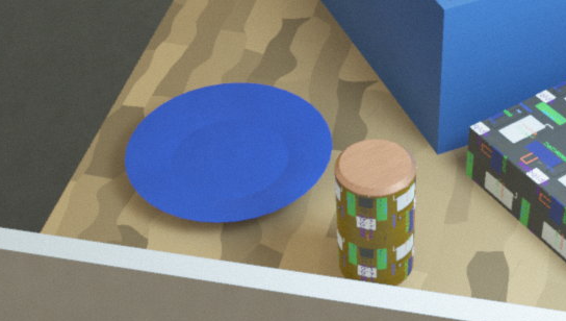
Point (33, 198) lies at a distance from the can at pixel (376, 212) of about 61 inches.
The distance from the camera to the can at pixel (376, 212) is 33 inches.
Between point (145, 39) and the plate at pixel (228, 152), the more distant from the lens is point (145, 39).
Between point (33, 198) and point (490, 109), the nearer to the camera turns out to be point (490, 109).
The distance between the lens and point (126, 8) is 109 inches.
